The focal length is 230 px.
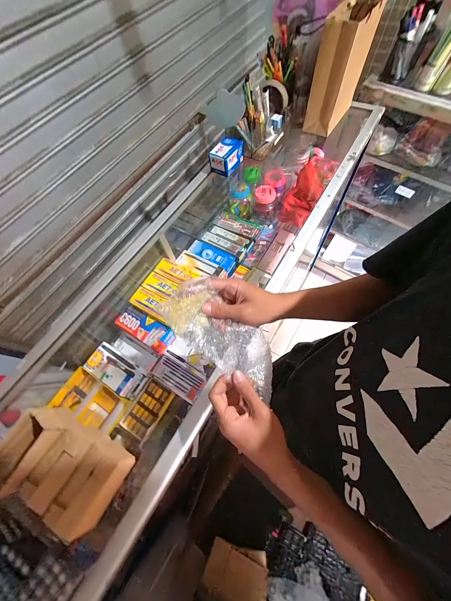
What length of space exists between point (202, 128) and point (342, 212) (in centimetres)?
88.4

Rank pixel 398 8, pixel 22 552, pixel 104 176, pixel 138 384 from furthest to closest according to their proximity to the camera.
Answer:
pixel 398 8 > pixel 104 176 > pixel 138 384 > pixel 22 552

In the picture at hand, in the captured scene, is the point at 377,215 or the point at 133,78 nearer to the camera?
the point at 133,78

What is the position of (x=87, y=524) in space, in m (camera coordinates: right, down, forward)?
(-0.187, 0.304, 0.307)

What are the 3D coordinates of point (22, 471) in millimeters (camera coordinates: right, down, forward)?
(-288, 242, 322)

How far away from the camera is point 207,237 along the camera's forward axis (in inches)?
30.48

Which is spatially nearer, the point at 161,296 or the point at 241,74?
the point at 161,296

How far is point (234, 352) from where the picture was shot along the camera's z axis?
1.114ft

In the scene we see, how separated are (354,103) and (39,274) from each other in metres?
1.158

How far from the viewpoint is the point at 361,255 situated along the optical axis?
1.438m

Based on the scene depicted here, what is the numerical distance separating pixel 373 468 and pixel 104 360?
59.9 cm

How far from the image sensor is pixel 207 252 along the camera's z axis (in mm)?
760

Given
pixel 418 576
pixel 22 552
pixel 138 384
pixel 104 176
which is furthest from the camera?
pixel 104 176

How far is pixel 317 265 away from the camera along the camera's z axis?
5.041 ft

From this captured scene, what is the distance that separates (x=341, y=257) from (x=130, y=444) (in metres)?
1.508

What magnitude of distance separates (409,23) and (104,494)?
4.614 ft

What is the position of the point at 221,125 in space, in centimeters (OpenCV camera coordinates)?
(-1.1, -45.8, 59.2)

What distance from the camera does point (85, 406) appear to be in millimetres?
567

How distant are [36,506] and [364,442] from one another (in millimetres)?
437

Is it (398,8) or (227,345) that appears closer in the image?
(227,345)

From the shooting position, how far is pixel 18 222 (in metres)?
0.617

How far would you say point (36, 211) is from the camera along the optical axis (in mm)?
640

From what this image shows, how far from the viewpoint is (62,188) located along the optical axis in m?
0.664
